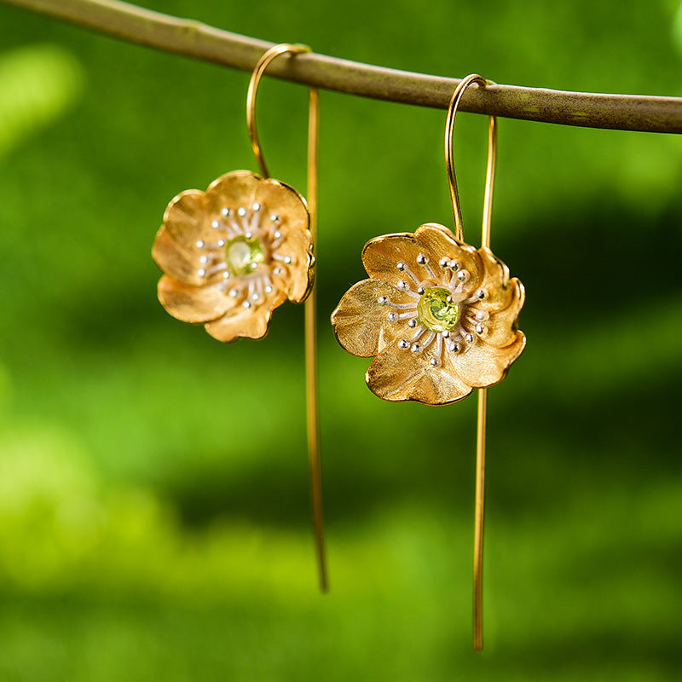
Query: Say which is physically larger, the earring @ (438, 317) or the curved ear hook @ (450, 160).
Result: The earring
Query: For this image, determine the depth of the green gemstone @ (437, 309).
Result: Approx. 4.0 inches
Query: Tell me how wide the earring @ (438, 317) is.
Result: Approx. 0.6 inches
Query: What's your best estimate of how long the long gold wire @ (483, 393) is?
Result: Approx. 2.0 inches
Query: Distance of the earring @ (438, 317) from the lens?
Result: Approx. 4.0 inches
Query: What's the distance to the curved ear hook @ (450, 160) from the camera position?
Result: Approx. 3.9 inches
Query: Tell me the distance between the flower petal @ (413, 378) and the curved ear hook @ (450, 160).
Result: Approx. 0.7 inches
